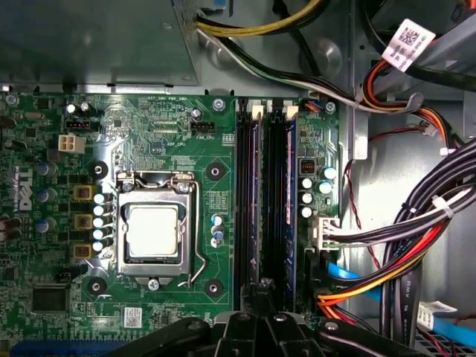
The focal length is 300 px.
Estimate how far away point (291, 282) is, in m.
0.174
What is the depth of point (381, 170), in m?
0.209
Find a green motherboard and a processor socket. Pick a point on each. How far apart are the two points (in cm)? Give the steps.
Green motherboard: pixel (149, 134), depth ≈ 19.1 cm
Processor socket: pixel (152, 234), depth ≈ 18.4 cm
Difference in the image plane ≈ 6.4 cm
Depth difference = 19.1 − 18.4 = 0.7 cm
Straight-line distance = √(difference in the image plane² + depth difference²) = √(6.4² + 0.7²) = 6.4 cm
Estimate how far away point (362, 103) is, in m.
0.180
